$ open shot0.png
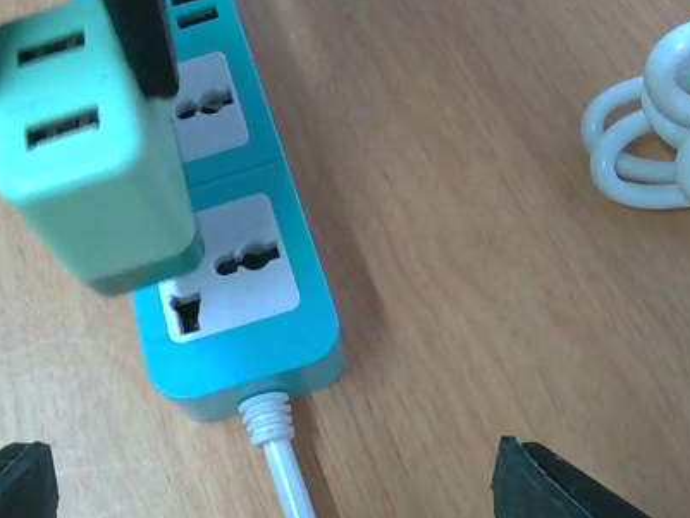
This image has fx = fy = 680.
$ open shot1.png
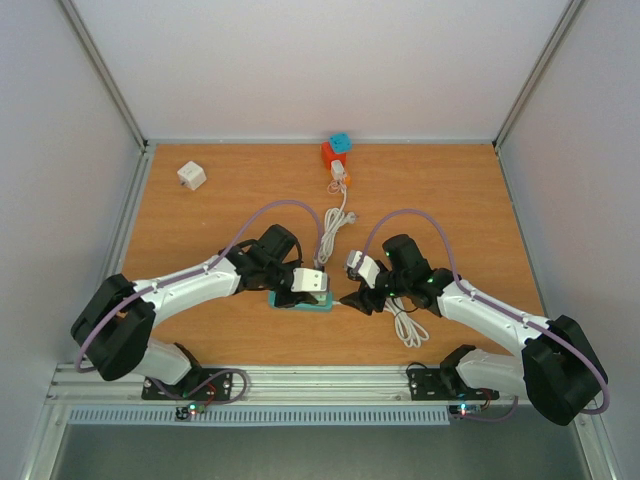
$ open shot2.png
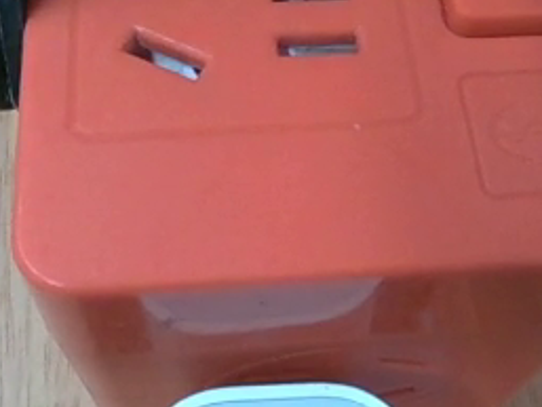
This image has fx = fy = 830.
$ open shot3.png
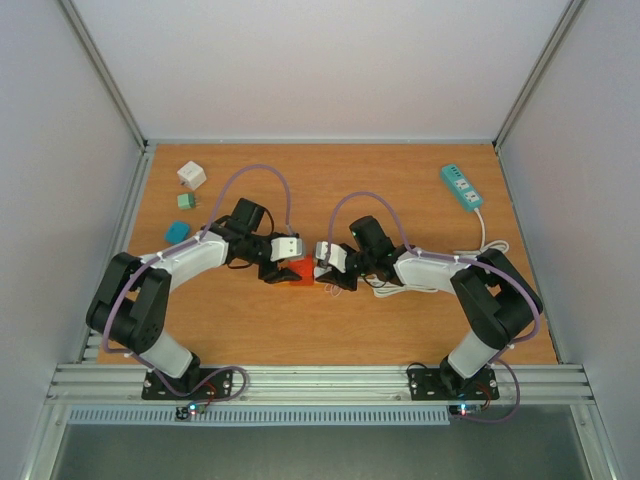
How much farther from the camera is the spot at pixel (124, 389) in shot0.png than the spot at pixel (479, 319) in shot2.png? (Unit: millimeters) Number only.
111
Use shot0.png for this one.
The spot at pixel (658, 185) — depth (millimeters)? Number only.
203
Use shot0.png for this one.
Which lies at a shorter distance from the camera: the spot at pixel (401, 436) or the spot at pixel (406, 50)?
spot at pixel (401, 436)
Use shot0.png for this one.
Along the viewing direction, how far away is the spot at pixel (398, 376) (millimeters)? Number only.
191
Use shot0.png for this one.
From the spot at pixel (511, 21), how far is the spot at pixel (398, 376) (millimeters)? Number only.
128
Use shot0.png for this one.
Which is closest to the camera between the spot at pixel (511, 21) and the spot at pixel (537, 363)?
spot at pixel (537, 363)
